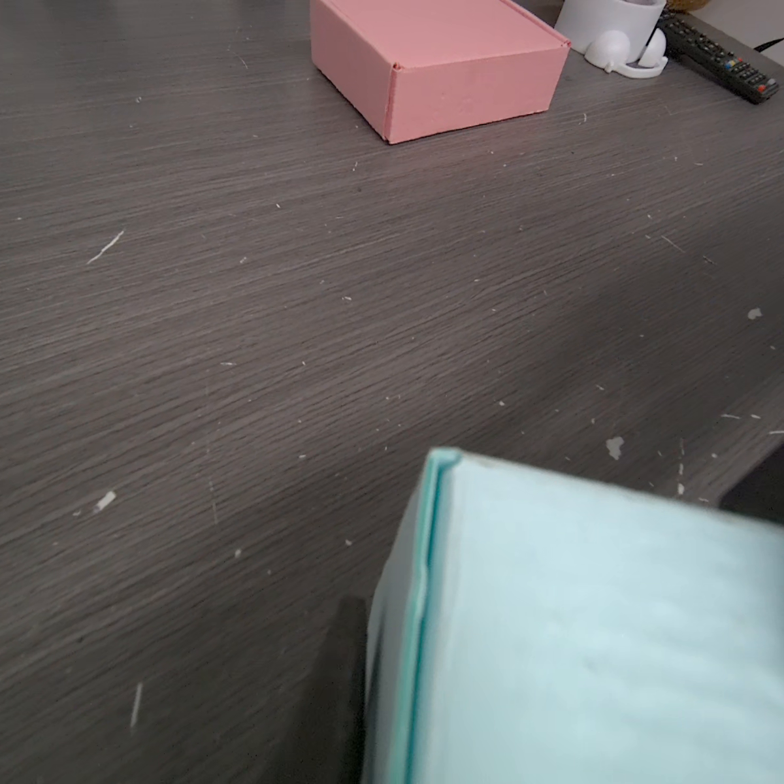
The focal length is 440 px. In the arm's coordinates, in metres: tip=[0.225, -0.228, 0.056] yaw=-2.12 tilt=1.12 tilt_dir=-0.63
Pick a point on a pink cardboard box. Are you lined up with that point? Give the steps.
Pink cardboard box: at (436, 66)
Spot straight below the gripper: (358, 653)
Offset right in the image: about 0.034 m
Offset up in the image: about 0.276 m
Image right, in the arm's axes = (cos(yaw), sin(yaw)) = (cos(-2.12), sin(-2.12)) = (-0.522, -0.853)
Image up, in the arm's axes = (-sin(yaw), cos(yaw)) = (0.853, -0.522)
Move = offset right * image right + offset up * image up = 0.034 * (-0.522, -0.853) + 0.276 * (0.853, -0.522) = (0.218, -0.173) m
New position = tip + move = (0.225, -0.228) + (0.218, -0.173) = (0.443, -0.401) m
Length of the move = sqrt(0.218^2 + (-0.173)^2) = 0.278 m
Lined up (within 0.02 m)? 0.278 >= 0.02, so no
